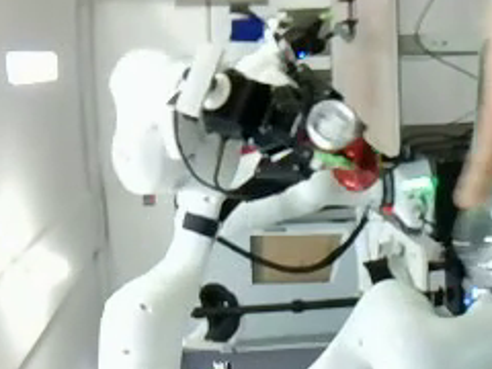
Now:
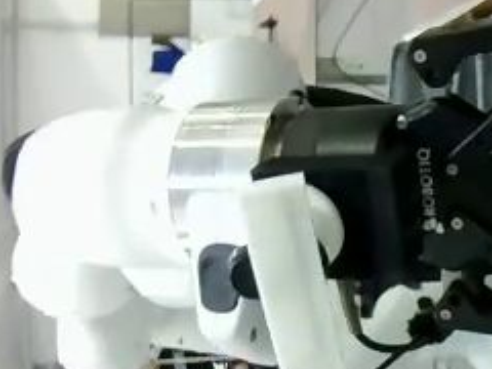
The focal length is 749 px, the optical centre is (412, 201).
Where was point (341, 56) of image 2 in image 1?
[424, 32]
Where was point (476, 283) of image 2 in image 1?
moved
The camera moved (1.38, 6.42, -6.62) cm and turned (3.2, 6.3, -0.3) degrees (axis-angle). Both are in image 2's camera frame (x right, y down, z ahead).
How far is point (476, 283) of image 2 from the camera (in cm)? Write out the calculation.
In image 1: it moved, so can't triangulate
Estimated depth ~ 35.4 cm
